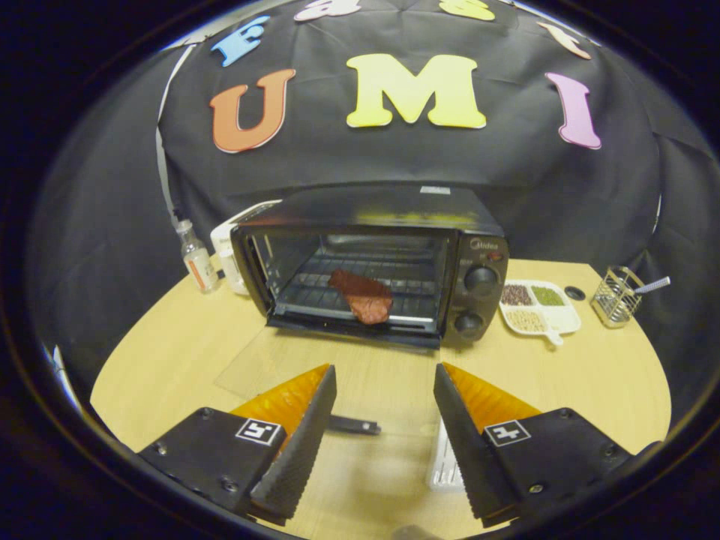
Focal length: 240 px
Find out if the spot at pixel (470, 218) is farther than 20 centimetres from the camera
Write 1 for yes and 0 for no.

1

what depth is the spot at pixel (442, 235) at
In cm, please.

I'd say 23.2 centimetres.

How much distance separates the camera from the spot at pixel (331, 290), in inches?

The spot at pixel (331, 290) sits about 16.0 inches away.

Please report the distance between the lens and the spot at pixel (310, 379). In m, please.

The depth is 0.125 metres.

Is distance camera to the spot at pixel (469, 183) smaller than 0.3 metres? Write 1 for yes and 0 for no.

0

